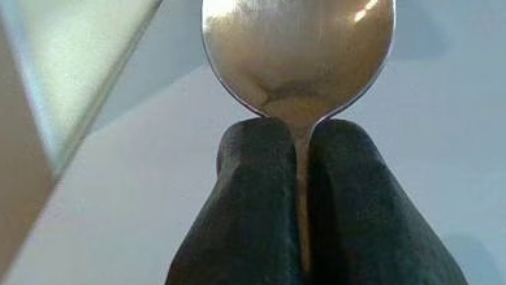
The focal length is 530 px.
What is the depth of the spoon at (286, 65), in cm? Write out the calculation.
Physical span ≈ 3.8 cm
Endpoints: (203, 35), (361, 92)
Apparent span = √((361 − 203)² + (92 − 35)²) = 168 px
Distance from the camera = focal length × physical span / apparent span = 530 × 3.8 / 168 = 12.0 cm
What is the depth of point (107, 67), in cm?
47.8
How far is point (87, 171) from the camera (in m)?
0.357
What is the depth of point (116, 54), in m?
0.504
